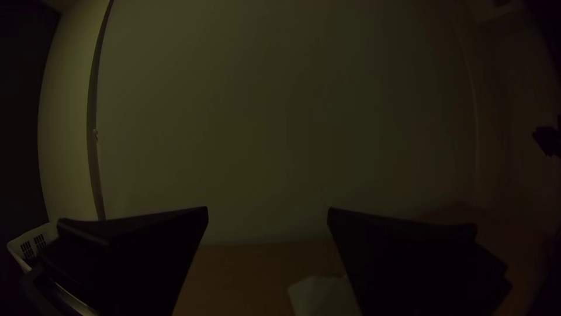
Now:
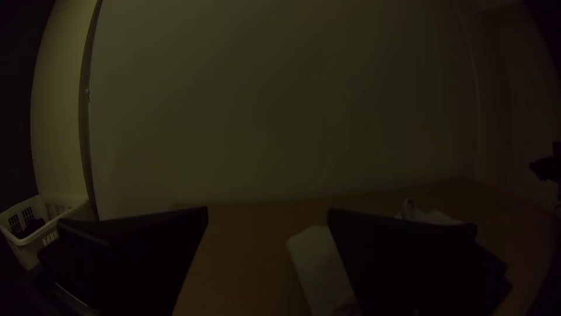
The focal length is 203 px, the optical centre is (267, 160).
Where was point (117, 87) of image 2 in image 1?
[126, 135]
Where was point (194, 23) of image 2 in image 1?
[198, 74]
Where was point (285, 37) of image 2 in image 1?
[287, 89]
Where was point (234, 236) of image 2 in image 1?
[245, 281]
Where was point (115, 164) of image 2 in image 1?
[129, 207]
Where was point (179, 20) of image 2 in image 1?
[182, 70]
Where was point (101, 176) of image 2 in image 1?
[116, 216]
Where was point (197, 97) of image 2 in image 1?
[205, 151]
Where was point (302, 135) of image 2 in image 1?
[304, 184]
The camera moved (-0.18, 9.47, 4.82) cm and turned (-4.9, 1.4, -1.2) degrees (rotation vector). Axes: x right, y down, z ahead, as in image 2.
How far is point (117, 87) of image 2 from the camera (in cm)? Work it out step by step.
Same point in image 1: (126, 135)
Lens distortion: too large to triangulate
Depth ~ 48.1 cm
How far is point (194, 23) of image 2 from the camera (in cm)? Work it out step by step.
Same point in image 1: (198, 74)
Lens distortion: too large to triangulate
Depth ~ 46.2 cm
